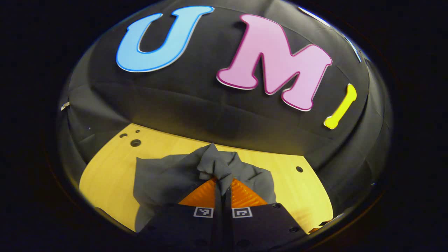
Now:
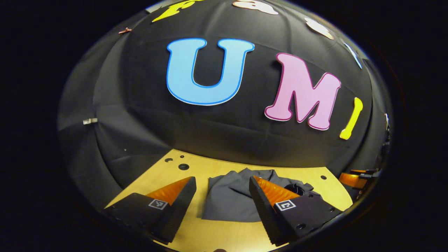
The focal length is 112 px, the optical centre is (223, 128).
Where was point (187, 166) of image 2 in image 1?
[139, 142]
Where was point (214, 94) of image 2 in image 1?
[156, 58]
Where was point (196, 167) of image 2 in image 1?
[148, 143]
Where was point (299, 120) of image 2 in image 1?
[269, 92]
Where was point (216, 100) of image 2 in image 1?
[158, 65]
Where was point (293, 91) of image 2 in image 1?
[260, 53]
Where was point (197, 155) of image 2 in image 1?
[154, 130]
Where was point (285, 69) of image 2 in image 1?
[250, 29]
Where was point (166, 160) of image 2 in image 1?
[120, 136]
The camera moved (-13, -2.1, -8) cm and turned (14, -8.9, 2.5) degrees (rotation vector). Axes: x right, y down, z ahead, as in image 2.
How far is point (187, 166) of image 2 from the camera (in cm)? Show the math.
Same point in image 1: (139, 142)
Lens distortion: too large to triangulate
Estimated depth ~ 48.8 cm
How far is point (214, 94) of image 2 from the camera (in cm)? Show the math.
Same point in image 1: (156, 58)
Lens distortion: too large to triangulate
Estimated depth ~ 38.7 cm
